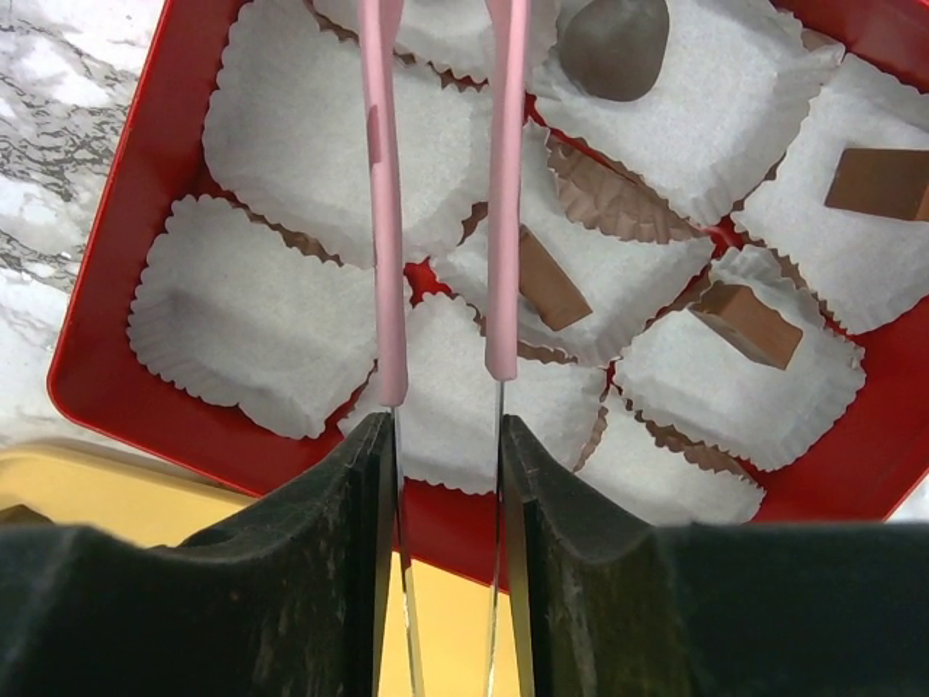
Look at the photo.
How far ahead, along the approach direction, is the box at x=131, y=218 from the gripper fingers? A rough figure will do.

About 5 cm.

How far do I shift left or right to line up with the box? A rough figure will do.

Left: 9 cm.

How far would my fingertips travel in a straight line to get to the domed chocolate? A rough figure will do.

About 12 cm.

